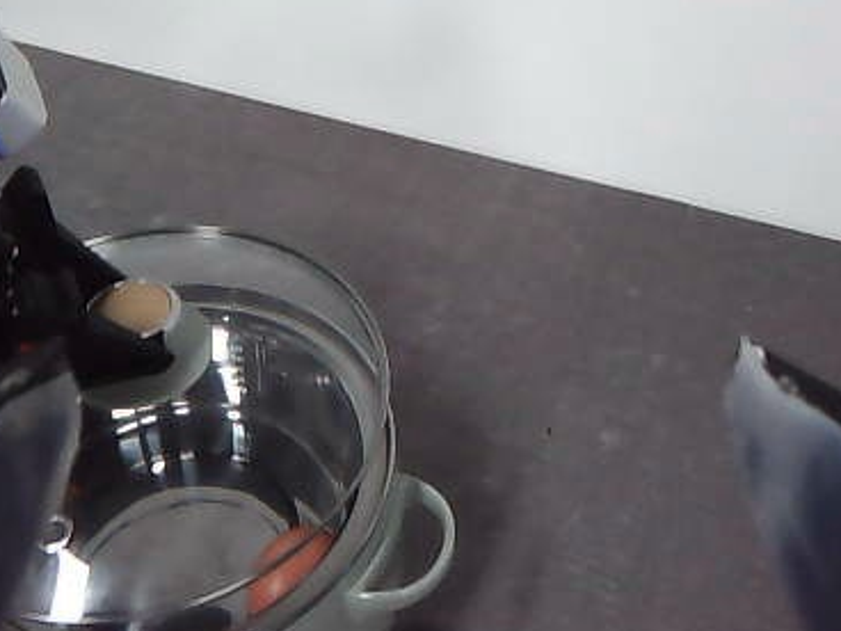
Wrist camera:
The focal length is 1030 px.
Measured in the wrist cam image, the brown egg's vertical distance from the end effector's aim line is 0.296 m down.
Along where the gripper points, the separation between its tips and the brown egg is 0.295 m.
